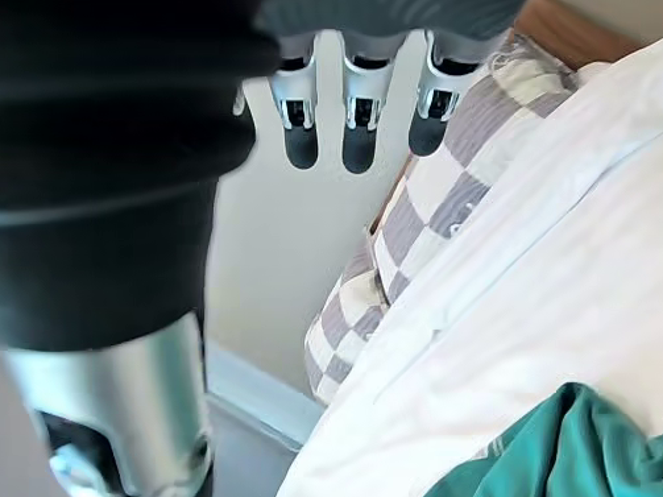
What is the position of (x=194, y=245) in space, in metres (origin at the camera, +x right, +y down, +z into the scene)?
(-0.021, 0.000, 0.063)

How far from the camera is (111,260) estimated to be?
5.5 cm

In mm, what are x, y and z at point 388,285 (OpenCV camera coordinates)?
(124, 81, 864)

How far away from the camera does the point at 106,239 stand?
0.174ft

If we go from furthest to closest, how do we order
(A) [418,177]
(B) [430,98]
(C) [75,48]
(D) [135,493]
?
(A) [418,177] > (B) [430,98] > (D) [135,493] > (C) [75,48]

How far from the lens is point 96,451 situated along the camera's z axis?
0.063 m

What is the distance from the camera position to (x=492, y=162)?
0.645m

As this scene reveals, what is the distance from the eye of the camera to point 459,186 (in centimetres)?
70.0

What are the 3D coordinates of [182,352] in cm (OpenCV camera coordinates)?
(-2.5, 1.8, 6.7)

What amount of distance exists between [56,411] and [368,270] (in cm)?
87.9

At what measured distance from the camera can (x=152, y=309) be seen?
6.1 centimetres

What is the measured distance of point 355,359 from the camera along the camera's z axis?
3.277 ft

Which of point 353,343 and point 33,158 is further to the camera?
point 353,343

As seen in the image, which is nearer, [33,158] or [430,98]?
[33,158]

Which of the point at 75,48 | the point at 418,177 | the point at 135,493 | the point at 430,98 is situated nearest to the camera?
the point at 75,48

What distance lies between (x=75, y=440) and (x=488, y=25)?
103mm

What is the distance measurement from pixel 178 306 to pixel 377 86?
0.394ft

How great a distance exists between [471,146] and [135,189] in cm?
68.7

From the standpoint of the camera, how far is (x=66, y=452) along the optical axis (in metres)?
0.063

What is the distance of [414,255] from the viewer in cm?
79.9

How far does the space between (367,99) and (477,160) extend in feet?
1.834

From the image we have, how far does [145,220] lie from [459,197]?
0.702 metres

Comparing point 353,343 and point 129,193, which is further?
point 353,343
